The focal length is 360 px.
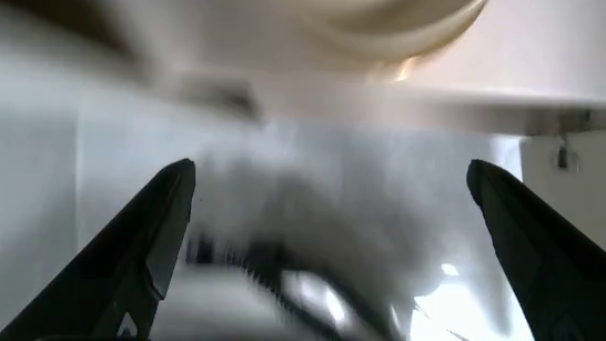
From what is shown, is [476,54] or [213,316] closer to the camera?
[476,54]

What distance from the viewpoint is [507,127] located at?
1.751ft

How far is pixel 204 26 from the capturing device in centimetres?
28.7

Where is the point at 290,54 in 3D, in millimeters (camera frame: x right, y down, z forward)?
(-10, -87, 277)

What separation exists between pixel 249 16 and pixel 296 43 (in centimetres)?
4.4

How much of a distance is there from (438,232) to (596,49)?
0.44 metres

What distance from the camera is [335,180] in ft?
2.18

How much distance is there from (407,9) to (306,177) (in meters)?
0.46

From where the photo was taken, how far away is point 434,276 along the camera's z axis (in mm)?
633

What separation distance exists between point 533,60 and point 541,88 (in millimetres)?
19

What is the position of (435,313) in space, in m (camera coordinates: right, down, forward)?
(0.234, 0.253, 0.632)

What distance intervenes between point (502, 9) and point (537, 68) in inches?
1.83

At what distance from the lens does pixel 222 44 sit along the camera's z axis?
285 millimetres

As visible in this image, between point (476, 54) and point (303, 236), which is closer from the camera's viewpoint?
point (476, 54)

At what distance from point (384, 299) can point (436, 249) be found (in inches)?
5.09

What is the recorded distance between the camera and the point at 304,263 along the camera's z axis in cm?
67.4

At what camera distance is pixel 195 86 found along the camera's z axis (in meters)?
0.29

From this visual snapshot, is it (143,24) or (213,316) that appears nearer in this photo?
(143,24)

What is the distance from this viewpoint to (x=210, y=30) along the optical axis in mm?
287

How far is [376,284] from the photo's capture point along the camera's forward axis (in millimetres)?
651

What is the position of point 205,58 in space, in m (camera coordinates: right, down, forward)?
(-0.076, -0.088, 0.286)
